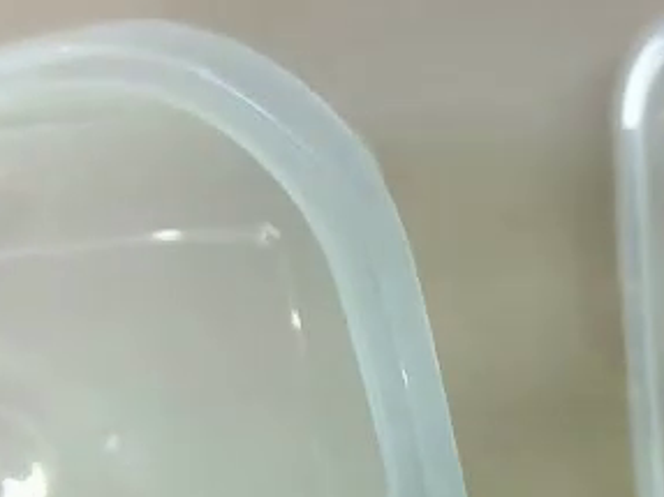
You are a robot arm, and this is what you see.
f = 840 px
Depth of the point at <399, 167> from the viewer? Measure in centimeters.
35.6 cm.
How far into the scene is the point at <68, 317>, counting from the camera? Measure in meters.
0.392 m.
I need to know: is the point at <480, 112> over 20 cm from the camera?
Yes.
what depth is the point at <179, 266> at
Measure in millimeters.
373 mm.
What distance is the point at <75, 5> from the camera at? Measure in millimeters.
384 mm.
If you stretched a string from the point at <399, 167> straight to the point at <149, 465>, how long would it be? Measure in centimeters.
18.8 cm.
